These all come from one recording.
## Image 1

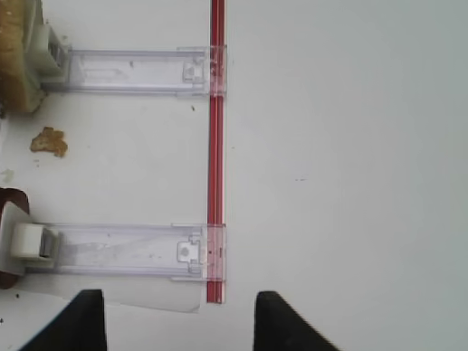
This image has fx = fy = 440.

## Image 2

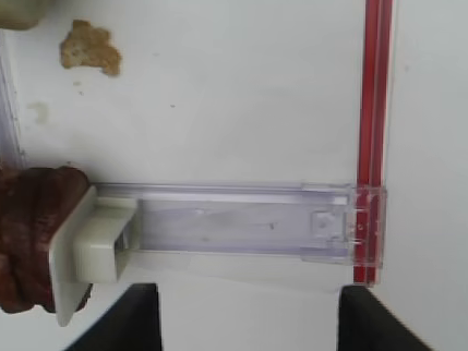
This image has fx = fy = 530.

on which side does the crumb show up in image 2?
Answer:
Left
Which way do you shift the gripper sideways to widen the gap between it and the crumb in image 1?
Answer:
Right
